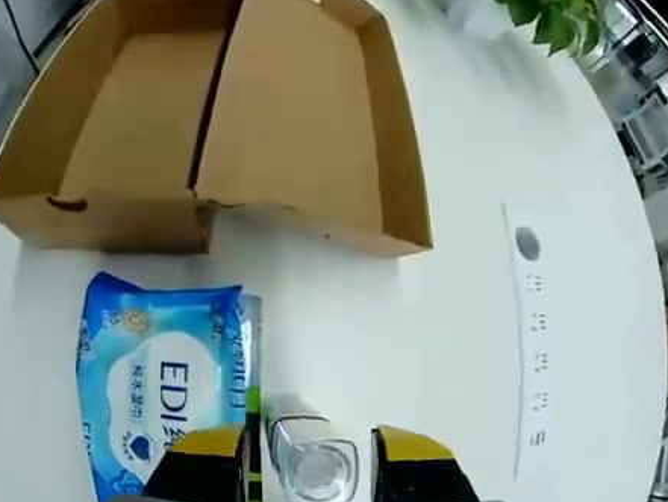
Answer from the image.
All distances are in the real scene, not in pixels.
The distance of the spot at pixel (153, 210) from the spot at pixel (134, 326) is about 0.075 m.
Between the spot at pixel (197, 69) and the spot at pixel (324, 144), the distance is 0.177 m.
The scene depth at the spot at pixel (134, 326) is 0.163 m.
